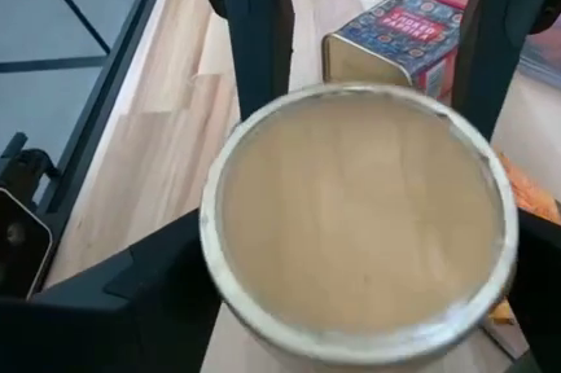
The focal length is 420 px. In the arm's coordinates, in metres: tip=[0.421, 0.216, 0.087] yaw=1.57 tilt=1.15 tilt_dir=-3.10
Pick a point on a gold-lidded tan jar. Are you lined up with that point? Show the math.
Gold-lidded tan jar: pixel (358, 222)
Going straight down, the gripper lands at: (365, 216)
Offset right in the image ~ -0.002 m
Offset up in the image ~ -0.020 m
Image right, in the arm's axes = (cos(yaw), sin(yaw)) = (cos(1.57), sin(1.57)) = (0.001, 1.000)
Image up, in the arm's axes = (-sin(yaw), cos(yaw)) = (-1.000, 0.001)
Move = offset right * image right + offset up * image up = -0.002 * (0.001, 1.000) + (-0.020) * (-1.000, 0.001) = (0.020, -0.002) m
Goal = tip + move = (0.421, 0.216) + (0.020, -0.002) = (0.441, 0.214) m
Distance to move = sqrt(0.020**2 + (-0.002)**2) = 0.02010 m
Lined up (within 0.02 m)? 0.02010 >= 0.02, so no
